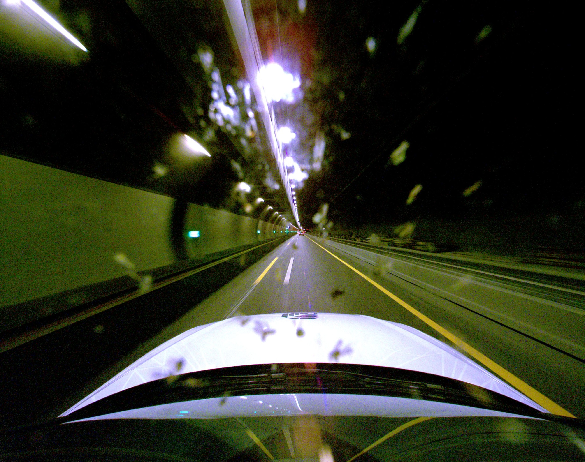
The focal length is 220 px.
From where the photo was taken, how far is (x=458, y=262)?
35.5ft

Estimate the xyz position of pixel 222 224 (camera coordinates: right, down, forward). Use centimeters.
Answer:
(-585, -44, 1728)

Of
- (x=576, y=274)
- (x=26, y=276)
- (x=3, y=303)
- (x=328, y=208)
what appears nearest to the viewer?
(x=3, y=303)

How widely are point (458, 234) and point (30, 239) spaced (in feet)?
64.7

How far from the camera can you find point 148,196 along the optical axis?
855cm

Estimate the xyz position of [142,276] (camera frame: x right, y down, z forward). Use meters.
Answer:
(-5.05, 1.50, 7.16)

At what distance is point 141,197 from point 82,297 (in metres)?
4.36

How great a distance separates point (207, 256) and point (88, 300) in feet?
26.7

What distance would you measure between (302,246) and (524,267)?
1607 centimetres

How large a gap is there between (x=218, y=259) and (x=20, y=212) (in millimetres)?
7582

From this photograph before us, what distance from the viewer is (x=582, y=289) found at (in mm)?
5500

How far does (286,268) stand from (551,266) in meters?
10.4

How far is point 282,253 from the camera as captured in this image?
610 inches

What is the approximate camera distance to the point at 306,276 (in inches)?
293

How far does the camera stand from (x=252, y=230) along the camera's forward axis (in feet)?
93.2

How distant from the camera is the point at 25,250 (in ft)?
15.9

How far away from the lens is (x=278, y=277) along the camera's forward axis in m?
7.33

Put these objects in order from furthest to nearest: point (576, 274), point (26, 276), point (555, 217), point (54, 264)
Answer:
point (555, 217)
point (576, 274)
point (54, 264)
point (26, 276)

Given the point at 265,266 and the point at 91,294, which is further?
the point at 265,266

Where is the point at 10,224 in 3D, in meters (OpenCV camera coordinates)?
(-6.02, -0.11, 4.60)

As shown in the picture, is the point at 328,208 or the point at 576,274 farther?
the point at 328,208

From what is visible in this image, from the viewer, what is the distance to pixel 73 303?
4554mm

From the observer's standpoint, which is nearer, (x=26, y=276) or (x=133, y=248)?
(x=26, y=276)
